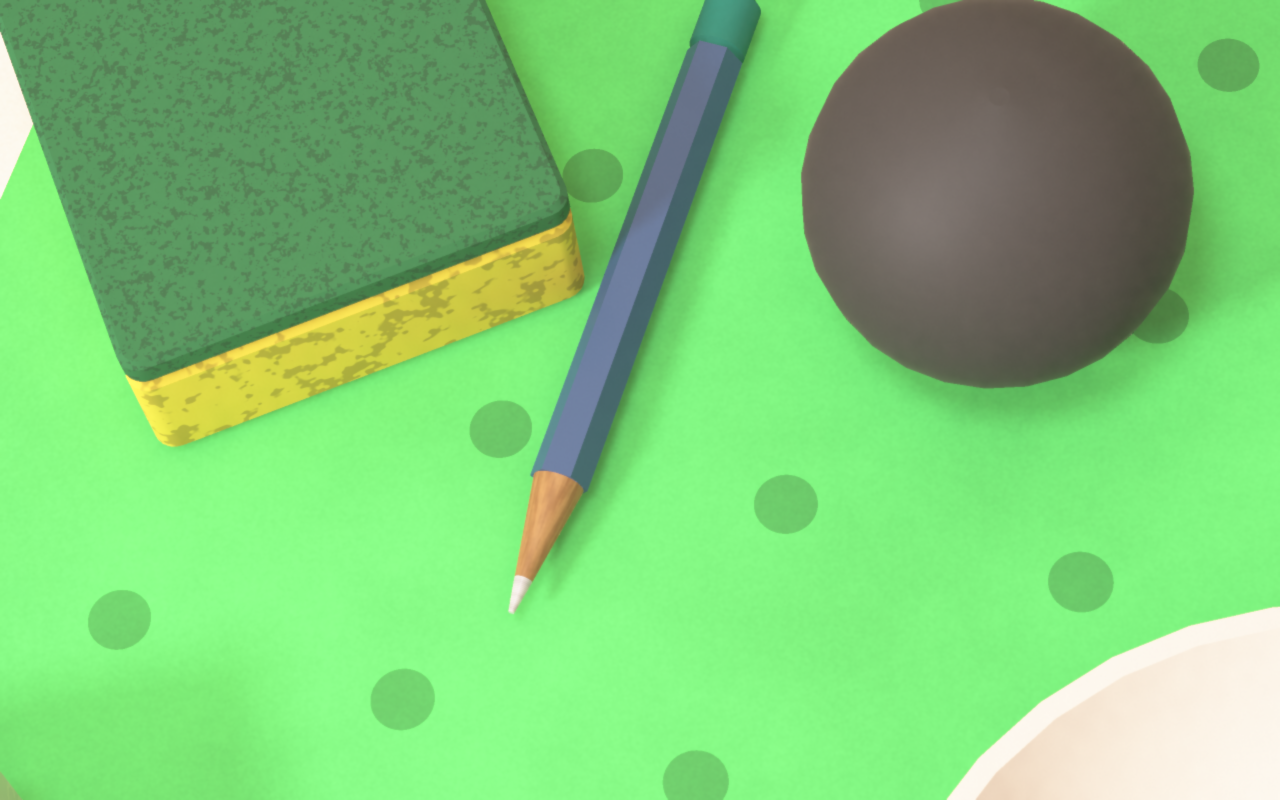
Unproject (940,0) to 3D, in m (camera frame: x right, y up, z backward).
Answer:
(0.048, 0.064, -0.548)

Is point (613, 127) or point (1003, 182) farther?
point (613, 127)

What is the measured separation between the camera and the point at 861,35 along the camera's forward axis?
547mm

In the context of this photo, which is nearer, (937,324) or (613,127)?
(937,324)

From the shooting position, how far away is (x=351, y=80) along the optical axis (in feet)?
1.69

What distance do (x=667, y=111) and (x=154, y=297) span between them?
8.8cm

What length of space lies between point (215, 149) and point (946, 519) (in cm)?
12.2

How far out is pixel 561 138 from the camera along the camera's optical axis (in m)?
0.54

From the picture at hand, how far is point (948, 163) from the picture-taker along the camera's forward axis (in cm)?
47.4

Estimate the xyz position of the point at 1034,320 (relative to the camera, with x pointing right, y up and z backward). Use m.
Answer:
(0.055, 0.011, -0.480)

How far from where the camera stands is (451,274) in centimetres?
50.9

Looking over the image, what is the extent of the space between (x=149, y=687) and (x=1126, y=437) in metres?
0.15

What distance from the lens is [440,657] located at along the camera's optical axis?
1.667ft

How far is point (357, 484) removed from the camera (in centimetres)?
52.1

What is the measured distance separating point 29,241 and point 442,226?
7.8 cm

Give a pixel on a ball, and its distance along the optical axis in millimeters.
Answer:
[997, 193], 473 millimeters

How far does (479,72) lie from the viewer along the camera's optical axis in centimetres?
51.4

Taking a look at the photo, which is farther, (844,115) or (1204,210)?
(1204,210)
